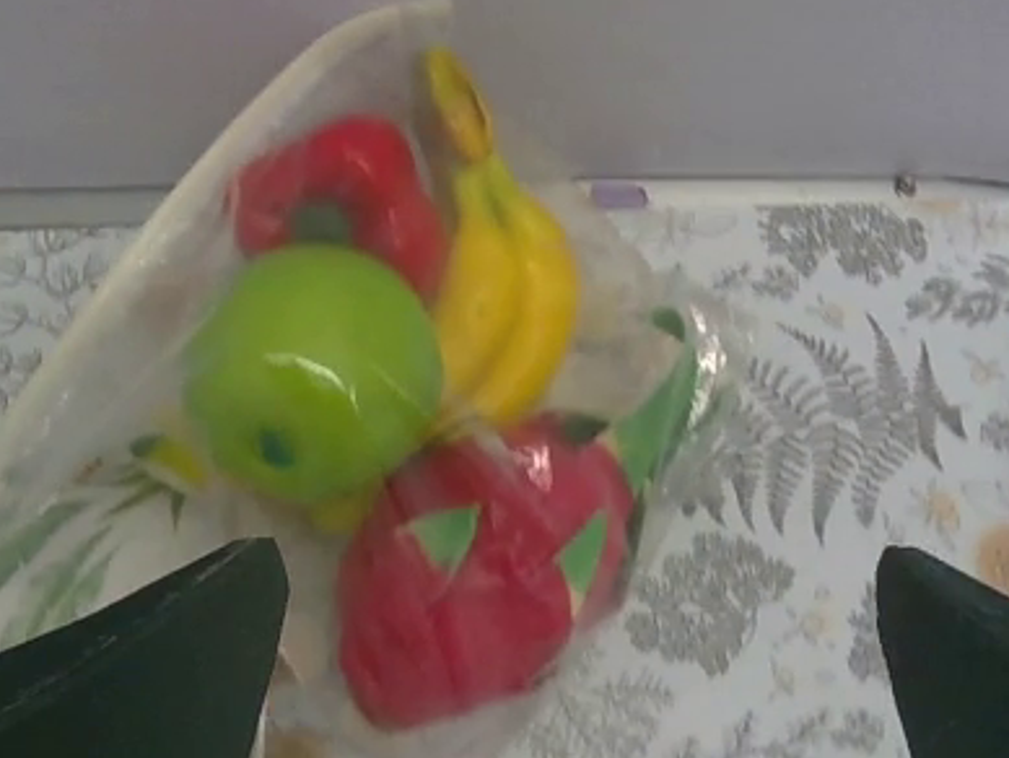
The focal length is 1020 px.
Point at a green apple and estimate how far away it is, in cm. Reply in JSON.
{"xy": [309, 367], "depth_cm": 29.5}
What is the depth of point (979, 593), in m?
0.122
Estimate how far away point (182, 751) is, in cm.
11.5
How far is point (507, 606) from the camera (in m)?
0.337
